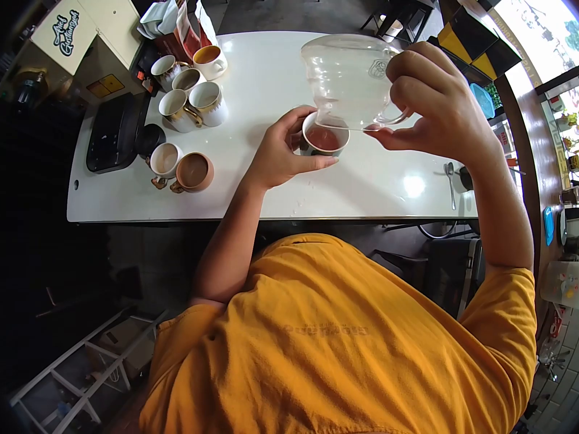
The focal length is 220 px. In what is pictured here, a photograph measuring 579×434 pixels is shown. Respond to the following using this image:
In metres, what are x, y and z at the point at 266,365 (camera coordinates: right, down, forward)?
(-0.020, 0.121, 0.152)

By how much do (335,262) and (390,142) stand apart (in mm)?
199

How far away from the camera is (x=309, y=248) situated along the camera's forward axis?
378 mm

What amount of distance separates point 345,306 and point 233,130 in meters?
0.587

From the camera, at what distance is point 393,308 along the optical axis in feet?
0.728

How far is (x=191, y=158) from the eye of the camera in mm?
458

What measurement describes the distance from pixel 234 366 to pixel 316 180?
0.421 metres

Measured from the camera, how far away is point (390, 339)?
0.563ft

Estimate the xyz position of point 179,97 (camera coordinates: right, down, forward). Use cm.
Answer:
(-26.3, -28.4, 42.5)

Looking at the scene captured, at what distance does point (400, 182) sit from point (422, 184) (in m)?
0.072

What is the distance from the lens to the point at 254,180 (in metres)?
0.306

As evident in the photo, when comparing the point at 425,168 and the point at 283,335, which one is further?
the point at 425,168

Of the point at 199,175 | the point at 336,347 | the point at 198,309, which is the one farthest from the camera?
the point at 199,175

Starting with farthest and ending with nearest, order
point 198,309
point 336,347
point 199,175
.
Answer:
point 199,175, point 198,309, point 336,347

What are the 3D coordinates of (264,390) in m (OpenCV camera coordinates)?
(-0.022, 0.138, 0.137)

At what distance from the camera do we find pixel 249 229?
34.3cm

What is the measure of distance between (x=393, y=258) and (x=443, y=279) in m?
0.444

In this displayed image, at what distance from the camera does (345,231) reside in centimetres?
137.2

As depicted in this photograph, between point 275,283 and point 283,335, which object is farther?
point 275,283

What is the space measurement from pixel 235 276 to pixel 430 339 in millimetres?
295

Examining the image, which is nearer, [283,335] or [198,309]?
[283,335]

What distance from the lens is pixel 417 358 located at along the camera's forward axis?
0.479 feet

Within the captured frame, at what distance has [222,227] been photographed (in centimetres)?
32.8
